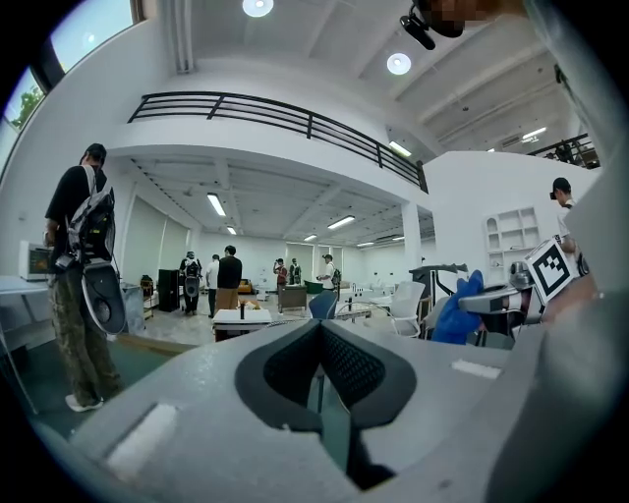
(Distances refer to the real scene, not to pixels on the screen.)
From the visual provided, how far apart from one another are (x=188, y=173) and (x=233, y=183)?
2.905ft

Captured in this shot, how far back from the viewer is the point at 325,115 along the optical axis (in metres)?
2.390

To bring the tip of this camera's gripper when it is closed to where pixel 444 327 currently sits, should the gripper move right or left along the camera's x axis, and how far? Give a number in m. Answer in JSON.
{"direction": "right", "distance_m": 0.211}

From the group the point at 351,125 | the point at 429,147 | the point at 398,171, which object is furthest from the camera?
the point at 429,147

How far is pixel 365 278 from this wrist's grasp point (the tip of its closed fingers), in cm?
605.7

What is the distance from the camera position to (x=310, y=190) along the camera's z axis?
2880 millimetres

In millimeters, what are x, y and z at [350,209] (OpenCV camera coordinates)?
(894, -1046, 3792)

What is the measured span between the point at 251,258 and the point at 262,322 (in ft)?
14.439

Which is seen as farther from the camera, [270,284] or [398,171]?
[270,284]

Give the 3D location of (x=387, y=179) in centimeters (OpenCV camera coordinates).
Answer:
(127.0, -125.1, 235.7)

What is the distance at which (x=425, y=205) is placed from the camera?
2.821m

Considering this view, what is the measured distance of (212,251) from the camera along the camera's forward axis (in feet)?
15.660

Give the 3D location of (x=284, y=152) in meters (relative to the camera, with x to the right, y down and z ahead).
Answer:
(-0.401, -1.212, 1.647)

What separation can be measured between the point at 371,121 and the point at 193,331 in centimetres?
612.6

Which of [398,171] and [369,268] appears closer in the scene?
[398,171]

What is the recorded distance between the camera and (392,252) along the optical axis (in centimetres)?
562.4

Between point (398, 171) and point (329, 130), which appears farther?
point (398, 171)

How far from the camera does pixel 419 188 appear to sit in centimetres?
321.6

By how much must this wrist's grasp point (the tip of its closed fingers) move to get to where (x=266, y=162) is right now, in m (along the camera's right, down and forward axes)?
(-0.647, -1.170, 1.588)

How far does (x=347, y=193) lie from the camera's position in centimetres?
294.6

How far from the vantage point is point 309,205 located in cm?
361.1

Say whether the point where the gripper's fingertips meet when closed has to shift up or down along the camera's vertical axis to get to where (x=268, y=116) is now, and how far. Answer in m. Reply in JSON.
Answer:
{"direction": "up", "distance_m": 2.090}

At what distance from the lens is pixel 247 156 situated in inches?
61.27

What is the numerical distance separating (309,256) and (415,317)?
16.474 feet

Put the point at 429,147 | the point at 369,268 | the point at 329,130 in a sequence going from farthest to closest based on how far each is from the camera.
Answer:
the point at 369,268 > the point at 429,147 > the point at 329,130

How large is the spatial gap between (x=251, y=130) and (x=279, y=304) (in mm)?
4147

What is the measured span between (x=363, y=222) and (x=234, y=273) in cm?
395.9
